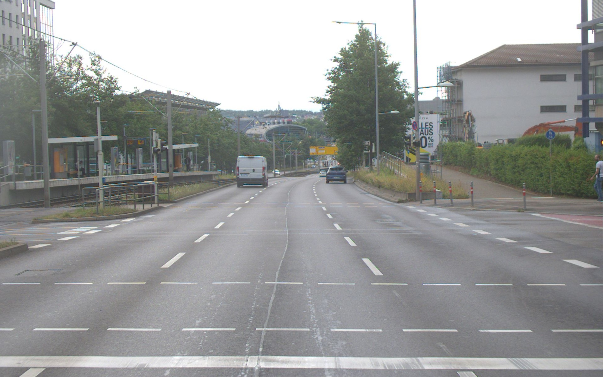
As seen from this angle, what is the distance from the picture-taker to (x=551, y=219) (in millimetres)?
32025

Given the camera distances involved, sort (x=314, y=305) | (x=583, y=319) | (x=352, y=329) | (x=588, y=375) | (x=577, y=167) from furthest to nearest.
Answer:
(x=577, y=167), (x=314, y=305), (x=583, y=319), (x=352, y=329), (x=588, y=375)

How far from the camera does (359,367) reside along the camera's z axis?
8.34 meters

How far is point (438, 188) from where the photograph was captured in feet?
155

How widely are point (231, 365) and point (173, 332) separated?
1.91 meters

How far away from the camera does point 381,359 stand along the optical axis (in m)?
8.72

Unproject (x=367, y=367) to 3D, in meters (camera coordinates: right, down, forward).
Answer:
(0.53, 1.42, 8.45)

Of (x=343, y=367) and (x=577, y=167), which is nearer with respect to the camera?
(x=343, y=367)

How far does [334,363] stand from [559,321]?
11.2 feet

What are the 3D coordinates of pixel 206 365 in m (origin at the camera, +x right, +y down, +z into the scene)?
(-0.72, 1.39, 8.32)

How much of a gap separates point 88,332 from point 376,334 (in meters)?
2.72

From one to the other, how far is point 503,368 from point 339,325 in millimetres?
2579

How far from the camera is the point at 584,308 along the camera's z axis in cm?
1208

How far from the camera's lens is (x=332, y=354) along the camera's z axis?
891 centimetres

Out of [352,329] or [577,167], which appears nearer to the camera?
[352,329]

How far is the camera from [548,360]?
348 inches

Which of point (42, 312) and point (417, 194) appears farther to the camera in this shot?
point (417, 194)

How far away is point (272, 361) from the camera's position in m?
8.57

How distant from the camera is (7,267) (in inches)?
659

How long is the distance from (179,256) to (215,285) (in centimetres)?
472

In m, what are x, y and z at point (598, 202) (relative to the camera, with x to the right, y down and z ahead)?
(10.69, 0.64, 38.49)

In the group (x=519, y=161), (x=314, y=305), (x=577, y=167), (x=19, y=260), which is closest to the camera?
(x=314, y=305)

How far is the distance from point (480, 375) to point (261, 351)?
193cm
